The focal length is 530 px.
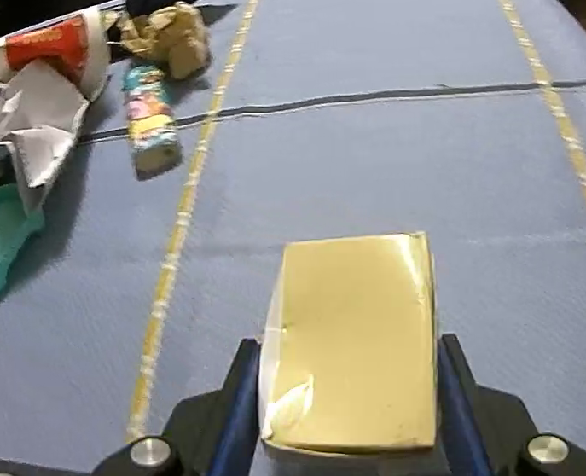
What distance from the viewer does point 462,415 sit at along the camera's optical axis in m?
0.085

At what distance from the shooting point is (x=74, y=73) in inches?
9.57

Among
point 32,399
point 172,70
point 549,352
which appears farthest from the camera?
point 172,70

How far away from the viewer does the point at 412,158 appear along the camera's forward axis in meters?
0.202

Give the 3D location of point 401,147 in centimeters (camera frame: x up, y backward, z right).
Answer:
(3.7, -20.7, 4.3)

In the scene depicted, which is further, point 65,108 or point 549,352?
point 65,108

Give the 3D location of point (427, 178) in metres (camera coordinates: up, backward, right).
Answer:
(0.022, -0.194, 0.051)

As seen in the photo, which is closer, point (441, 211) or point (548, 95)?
point (441, 211)

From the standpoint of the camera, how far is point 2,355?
7.05 inches

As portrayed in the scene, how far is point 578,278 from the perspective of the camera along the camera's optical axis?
154 mm

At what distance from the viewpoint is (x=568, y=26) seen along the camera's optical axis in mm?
248

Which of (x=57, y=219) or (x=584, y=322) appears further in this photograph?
(x=57, y=219)

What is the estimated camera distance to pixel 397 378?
0.335 feet

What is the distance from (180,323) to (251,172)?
7.1cm

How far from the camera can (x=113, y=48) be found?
298 millimetres

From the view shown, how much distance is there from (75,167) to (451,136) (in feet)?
0.576

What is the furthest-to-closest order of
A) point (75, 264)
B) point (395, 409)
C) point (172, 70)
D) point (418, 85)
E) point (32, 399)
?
point (172, 70)
point (418, 85)
point (75, 264)
point (32, 399)
point (395, 409)

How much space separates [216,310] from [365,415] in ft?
0.283

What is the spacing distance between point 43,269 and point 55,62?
0.346ft

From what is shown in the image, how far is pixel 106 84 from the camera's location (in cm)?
28.6

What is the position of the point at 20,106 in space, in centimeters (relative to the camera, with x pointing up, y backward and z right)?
(5.8, -21.0, -12.5)

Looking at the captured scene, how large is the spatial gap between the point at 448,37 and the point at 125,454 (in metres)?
0.250

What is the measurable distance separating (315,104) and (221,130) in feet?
0.146
